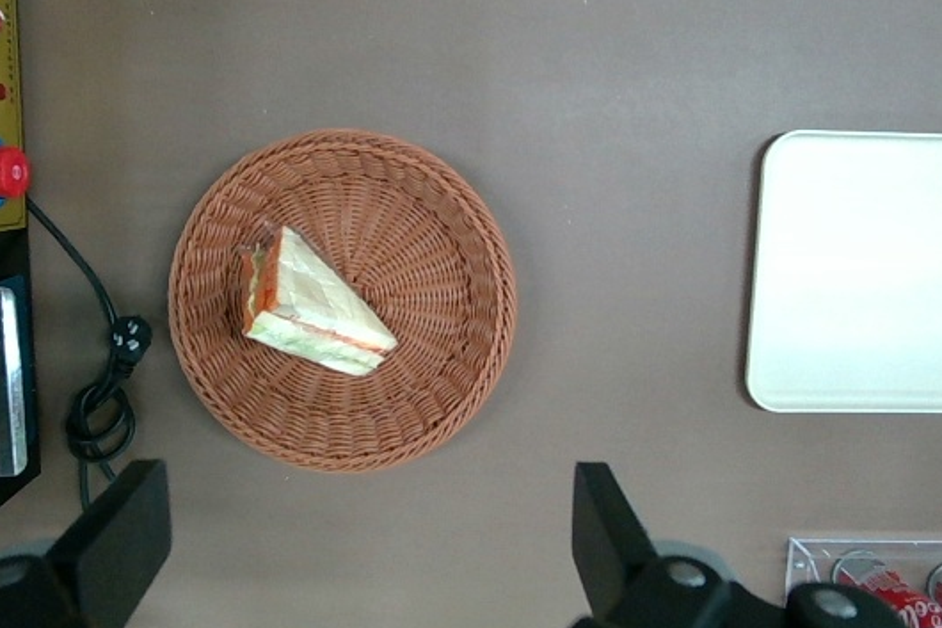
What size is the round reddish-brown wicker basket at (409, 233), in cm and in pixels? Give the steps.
Physical size ≈ 29.0 cm
Edges: (169, 300), (516, 300)
Size in pixels = 516 − 169 = 347 px
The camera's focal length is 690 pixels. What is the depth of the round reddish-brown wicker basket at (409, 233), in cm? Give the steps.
Depth = focal length × physical size ÷ size in pixels = 690 × 29.0 ÷ 347 = 57.7 cm
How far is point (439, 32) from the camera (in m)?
0.61
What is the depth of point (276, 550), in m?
0.66
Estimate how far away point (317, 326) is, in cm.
53.2
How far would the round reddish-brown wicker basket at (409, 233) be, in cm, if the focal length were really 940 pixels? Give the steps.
Depth = focal length × physical size ÷ size in pixels = 940 × 29.0 ÷ 347 = 78.6 cm
